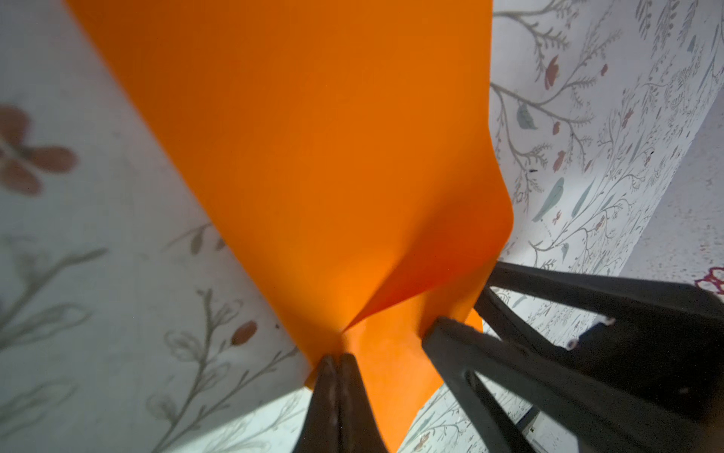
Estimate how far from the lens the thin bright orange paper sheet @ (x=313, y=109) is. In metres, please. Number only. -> 0.059
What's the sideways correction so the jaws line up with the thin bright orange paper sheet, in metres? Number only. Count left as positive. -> 0.006
